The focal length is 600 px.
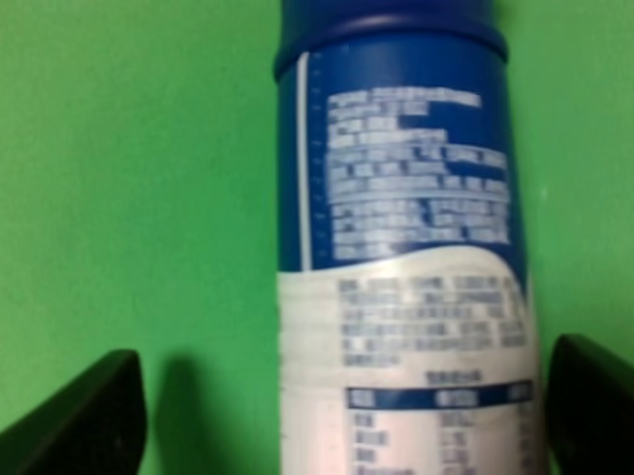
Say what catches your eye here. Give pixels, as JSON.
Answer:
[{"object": "bottle", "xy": [396, 246]}]

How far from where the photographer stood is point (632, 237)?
0.129m

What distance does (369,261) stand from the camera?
0.095 metres

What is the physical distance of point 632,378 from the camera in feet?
0.293

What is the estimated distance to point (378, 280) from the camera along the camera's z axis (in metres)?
0.094
